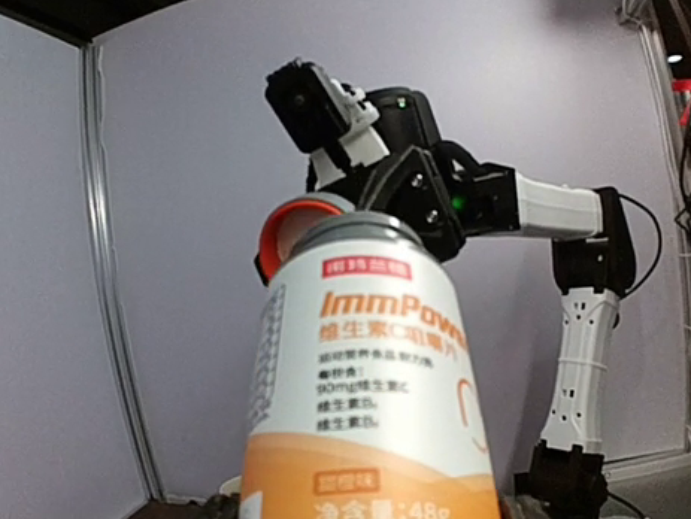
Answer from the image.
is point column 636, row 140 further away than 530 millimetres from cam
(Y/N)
Y.
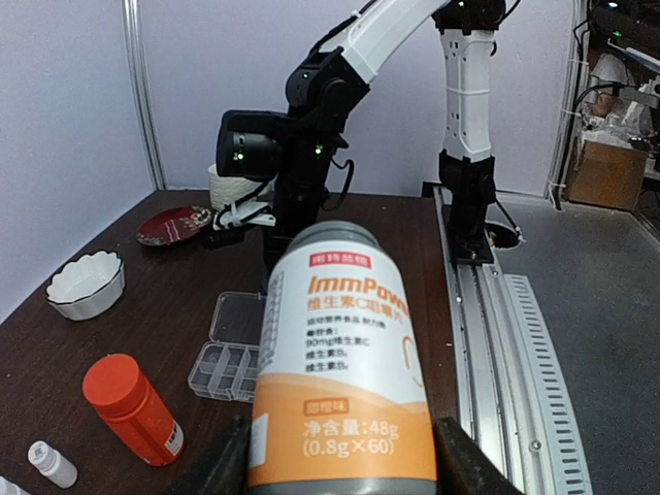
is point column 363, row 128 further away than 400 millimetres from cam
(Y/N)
Y.
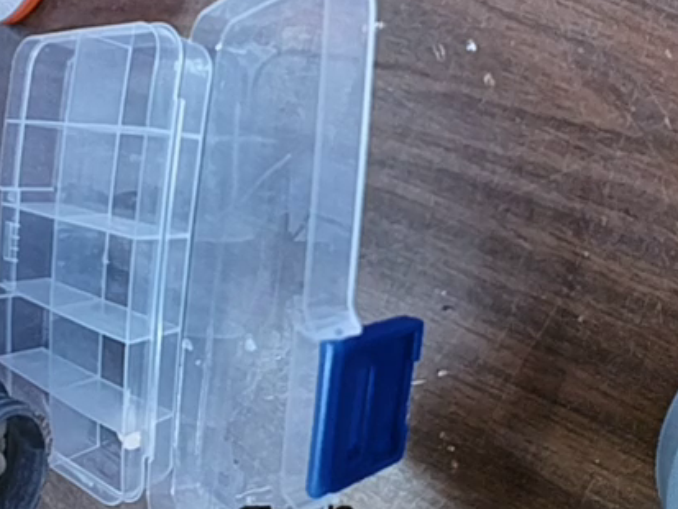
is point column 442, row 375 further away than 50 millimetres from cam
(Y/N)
Y.
